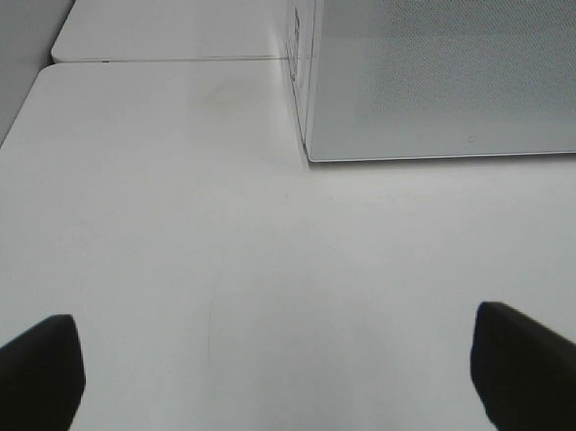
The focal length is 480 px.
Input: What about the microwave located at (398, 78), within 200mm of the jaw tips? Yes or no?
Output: no
